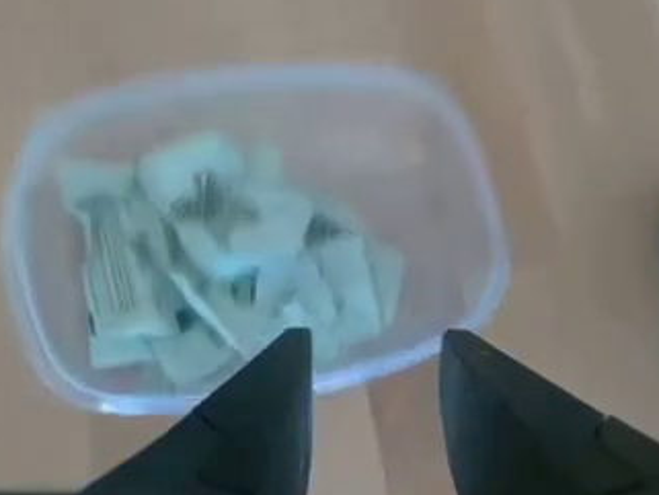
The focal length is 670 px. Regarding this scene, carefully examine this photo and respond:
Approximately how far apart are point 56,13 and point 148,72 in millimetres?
40

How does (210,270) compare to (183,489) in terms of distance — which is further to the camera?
(210,270)

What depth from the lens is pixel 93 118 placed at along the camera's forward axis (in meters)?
0.239

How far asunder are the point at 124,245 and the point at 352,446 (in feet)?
0.333

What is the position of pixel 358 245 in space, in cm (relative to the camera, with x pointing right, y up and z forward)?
(1.0, 0.1, 22.9)

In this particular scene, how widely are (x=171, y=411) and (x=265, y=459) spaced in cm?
16.4

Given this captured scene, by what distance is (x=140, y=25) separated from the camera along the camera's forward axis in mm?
255

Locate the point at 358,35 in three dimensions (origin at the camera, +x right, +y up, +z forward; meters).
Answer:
(0.012, 0.087, 0.279)

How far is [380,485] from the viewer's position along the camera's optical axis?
0.746 ft

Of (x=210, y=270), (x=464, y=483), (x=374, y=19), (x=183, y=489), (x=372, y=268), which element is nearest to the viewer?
(x=183, y=489)

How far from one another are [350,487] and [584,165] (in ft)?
0.553

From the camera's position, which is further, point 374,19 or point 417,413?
point 374,19

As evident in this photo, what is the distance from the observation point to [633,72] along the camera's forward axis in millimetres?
314

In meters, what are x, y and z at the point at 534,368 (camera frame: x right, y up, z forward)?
(0.078, -0.046, 0.256)

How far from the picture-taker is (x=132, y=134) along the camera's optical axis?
0.241 m

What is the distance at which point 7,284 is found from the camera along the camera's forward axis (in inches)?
8.45

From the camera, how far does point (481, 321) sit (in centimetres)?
25.1

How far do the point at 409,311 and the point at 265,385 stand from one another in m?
0.172

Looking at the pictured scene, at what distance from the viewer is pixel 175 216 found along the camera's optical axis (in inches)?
8.48

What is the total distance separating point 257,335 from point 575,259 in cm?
13.9

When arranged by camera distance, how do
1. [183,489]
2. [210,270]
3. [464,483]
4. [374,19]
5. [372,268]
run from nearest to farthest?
1. [183,489]
2. [464,483]
3. [210,270]
4. [372,268]
5. [374,19]

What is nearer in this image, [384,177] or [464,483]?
[464,483]

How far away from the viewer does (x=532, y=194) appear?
279mm
